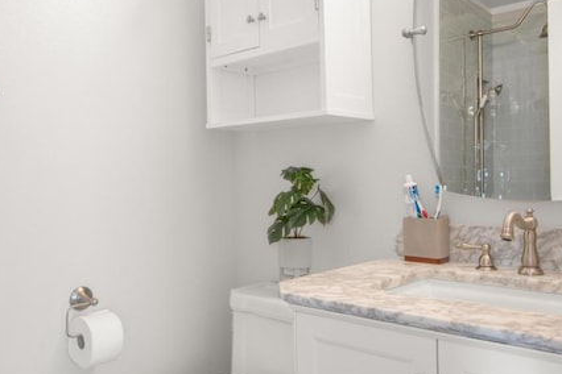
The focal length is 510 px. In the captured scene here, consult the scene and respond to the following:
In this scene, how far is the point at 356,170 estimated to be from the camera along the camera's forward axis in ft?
5.35

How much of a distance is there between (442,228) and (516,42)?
20.1 inches

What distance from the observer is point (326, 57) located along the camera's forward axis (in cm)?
142

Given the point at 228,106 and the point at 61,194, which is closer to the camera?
the point at 61,194

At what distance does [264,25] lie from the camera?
1586 mm

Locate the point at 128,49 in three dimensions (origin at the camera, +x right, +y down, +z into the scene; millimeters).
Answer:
(-510, -463, 1714)

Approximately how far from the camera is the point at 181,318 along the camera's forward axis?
1.86 meters

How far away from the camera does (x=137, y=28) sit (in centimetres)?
174

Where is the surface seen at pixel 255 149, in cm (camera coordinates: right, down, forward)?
(-10, -15, 198)

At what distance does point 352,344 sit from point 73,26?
4.18 ft

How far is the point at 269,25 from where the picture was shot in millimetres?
1568

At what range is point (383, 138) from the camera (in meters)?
1.56

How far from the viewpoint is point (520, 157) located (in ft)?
4.09

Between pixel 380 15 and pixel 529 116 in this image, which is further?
pixel 380 15

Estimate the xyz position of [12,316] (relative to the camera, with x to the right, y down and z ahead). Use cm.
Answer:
(-76, 37, 147)

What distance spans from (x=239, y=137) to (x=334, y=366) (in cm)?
119

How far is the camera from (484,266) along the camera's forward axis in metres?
1.27

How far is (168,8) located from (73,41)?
38 centimetres

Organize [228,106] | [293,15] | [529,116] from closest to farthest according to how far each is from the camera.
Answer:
[529,116]
[293,15]
[228,106]

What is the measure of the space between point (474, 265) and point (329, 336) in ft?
1.70

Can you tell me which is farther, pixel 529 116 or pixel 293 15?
pixel 293 15

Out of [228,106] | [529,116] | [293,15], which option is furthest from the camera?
[228,106]

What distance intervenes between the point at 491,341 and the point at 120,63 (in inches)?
55.4
